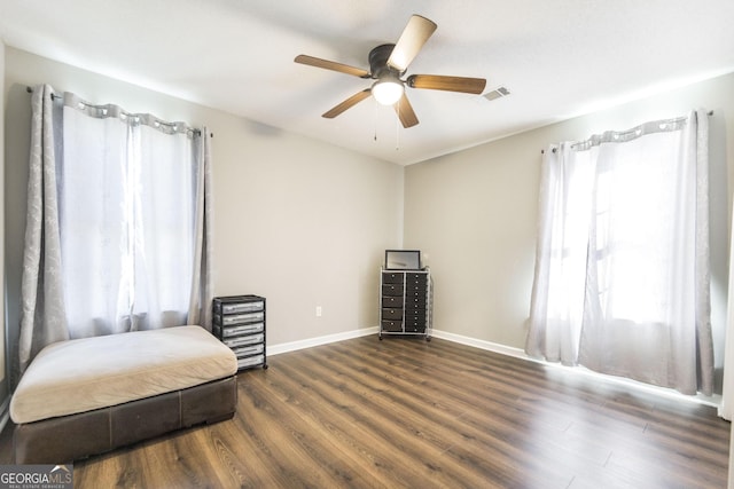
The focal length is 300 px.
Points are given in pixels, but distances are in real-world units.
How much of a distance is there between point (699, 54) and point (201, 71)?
3.72 meters

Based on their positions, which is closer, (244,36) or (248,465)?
(248,465)

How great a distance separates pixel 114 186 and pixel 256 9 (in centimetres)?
187

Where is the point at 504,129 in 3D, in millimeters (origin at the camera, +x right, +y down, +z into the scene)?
(1607, -1345, 3561)

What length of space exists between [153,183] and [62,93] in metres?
0.85

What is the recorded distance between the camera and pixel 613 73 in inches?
94.7

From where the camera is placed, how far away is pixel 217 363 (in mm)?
2166

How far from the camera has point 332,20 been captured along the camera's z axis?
188cm

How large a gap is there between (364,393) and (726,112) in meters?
3.71

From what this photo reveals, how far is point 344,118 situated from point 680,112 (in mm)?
3023

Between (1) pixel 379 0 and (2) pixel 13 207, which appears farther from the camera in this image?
(2) pixel 13 207

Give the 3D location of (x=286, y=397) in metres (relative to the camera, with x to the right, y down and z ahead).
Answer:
(-0.67, 1.27, 2.51)

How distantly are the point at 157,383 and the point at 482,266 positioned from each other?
3.56 meters

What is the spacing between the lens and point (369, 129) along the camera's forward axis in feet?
11.8

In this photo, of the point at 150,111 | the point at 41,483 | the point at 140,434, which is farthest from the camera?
the point at 150,111

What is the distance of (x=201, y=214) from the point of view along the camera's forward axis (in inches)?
116

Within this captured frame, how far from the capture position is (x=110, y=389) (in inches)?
70.4

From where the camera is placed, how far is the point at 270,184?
3582 millimetres

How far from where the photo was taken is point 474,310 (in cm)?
404

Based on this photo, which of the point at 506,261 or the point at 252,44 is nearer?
the point at 252,44

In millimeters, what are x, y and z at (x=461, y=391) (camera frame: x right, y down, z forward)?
(836, 1298, 2684)

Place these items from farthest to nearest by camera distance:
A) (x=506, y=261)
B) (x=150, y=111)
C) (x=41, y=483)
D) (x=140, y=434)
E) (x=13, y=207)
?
(x=506, y=261), (x=150, y=111), (x=13, y=207), (x=140, y=434), (x=41, y=483)

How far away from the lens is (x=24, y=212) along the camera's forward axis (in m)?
2.27
